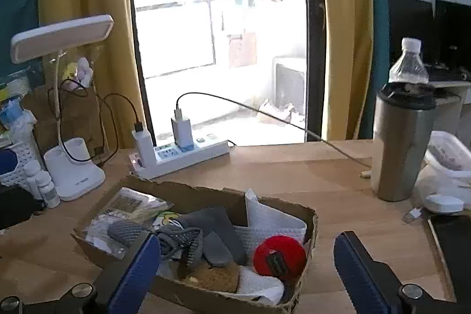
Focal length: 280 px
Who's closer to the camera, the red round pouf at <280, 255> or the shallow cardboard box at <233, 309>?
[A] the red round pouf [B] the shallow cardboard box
B
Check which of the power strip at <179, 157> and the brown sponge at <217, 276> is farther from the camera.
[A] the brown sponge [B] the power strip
B
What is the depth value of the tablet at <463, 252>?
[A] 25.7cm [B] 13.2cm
A
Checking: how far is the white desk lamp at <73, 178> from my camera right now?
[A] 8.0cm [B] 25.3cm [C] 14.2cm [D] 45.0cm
D
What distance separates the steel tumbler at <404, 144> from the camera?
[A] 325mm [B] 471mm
A
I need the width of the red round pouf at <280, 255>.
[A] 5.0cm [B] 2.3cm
A
